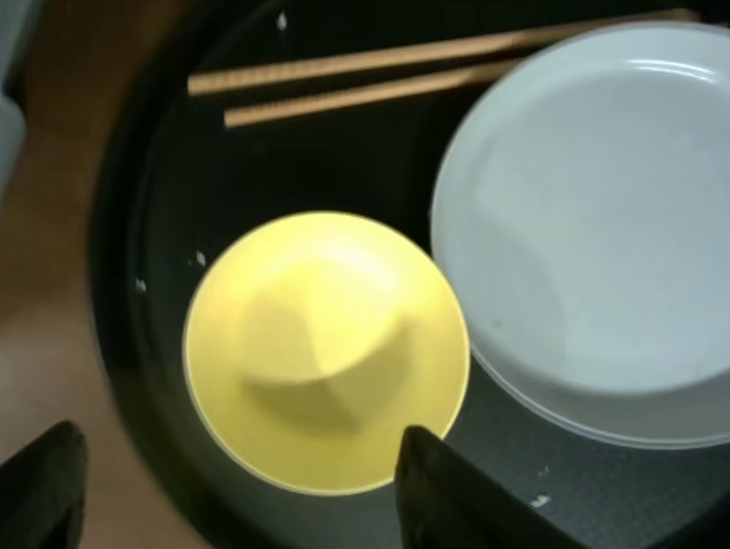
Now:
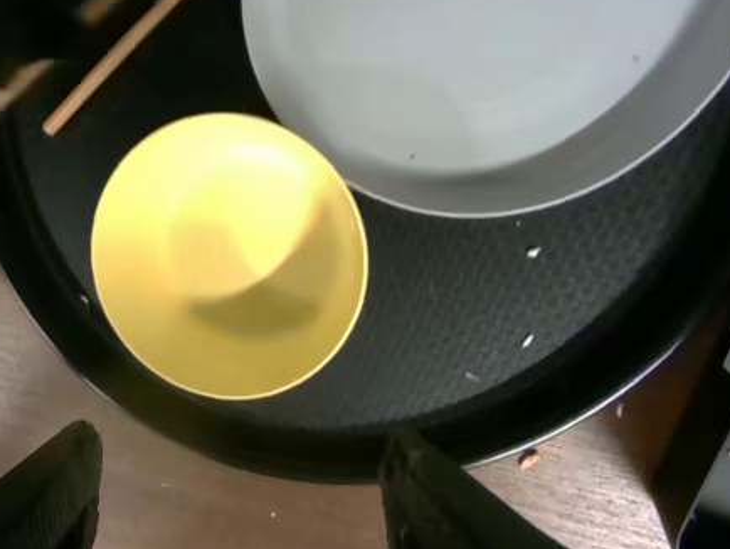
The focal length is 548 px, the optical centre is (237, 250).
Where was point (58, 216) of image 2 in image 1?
[156, 294]
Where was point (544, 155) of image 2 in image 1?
[627, 384]
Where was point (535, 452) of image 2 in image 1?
out of view
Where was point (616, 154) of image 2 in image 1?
[694, 404]
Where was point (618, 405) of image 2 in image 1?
out of view
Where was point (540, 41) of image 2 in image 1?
[644, 290]
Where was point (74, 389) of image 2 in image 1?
[105, 471]
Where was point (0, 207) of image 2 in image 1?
[104, 269]
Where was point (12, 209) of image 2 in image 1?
[113, 273]
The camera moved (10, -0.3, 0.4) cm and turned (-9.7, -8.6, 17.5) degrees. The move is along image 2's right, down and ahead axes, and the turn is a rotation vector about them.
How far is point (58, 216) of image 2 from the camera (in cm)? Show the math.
In image 1: (156, 294)
Lens distortion: small
Corrected for the turn = (156, 294) rotated by (9.7, 8.6, -17.5) degrees = (241, 212)
Shift in x = 241 - 58 = 183 px
Pixels from centre = 241 - 237 = 4 px
Depth = (focal length * move right - pixels from centre * move ahead) / shift = (548 * 10 - 4 * 0.4) / 183 = (5480 - 1.6) / 183 = 5478.4 / 183 = 29.9 cm
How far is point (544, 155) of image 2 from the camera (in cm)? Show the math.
In image 1: (627, 384)
Lens distortion: small
Corrected for the turn = (627, 384) rotated by (9.7, 8.6, -17.5) degrees = (773, 150)
Shift in x = 773 - 544 = 229 px
Pixels from centre = 773 - 237 = 536 px
Depth = (focal length * move right - pixels from centre * move ahead) / shift = (548 * 10 - 536 * 0.4) / 229 = (5480 - 214.4) / 229 = 5265.6 / 229 = 23.0 cm
